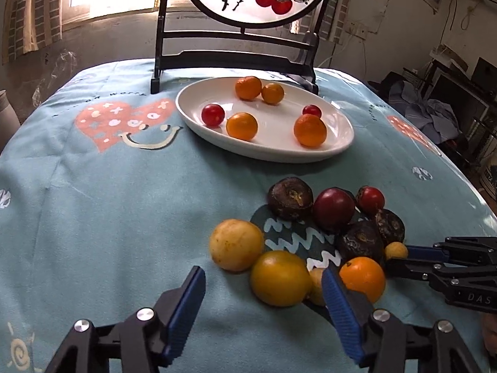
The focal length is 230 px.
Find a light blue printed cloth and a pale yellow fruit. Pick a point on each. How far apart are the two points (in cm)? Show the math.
Light blue printed cloth: pixel (85, 221), depth: about 15.5 cm
Pale yellow fruit: pixel (236, 243), depth: about 15.0 cm
Difference in the image plane: about 13.4 cm
Depth difference = 15.5 - 15.0 = 0.5 cm
Total distance = sqrt(difference in the image plane^2 + depth difference^2) = sqrt(13.4^2 + 0.5^2) = 13.4 cm
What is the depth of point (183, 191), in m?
0.204
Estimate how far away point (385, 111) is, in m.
0.492
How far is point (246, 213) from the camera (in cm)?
20.6
